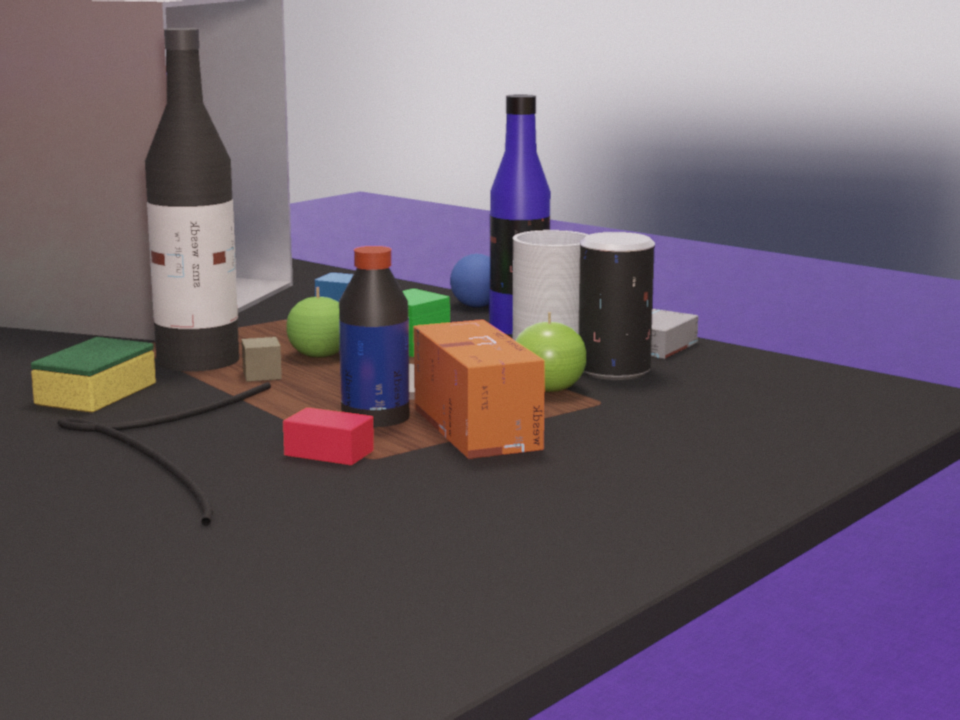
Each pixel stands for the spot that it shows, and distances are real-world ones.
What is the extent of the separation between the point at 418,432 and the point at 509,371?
110mm

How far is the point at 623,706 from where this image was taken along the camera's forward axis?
2.568m

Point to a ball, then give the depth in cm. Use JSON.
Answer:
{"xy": [472, 280], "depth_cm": 158.4}

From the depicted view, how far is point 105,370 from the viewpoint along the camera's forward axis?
1.269 meters

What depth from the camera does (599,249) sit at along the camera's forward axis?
52.12 inches

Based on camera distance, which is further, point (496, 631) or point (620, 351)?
point (620, 351)

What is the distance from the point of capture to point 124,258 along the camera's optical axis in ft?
4.827

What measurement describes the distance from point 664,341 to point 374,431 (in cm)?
33.5

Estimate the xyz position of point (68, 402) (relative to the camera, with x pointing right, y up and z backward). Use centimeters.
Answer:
(-34.1, -3.5, -126.4)

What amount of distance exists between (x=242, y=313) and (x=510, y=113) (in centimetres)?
35.7

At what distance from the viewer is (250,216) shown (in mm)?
1705

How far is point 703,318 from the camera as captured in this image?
203.42 inches

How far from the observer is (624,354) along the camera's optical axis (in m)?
1.344

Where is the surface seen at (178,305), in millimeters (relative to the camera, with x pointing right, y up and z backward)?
(-270, 49, -1363)

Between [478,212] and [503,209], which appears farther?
[478,212]

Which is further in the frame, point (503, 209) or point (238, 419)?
point (503, 209)

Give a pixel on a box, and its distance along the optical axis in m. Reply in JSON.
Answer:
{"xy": [479, 388], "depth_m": 1.137}

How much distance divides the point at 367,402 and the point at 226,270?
238 mm

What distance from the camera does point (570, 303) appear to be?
137.9 centimetres
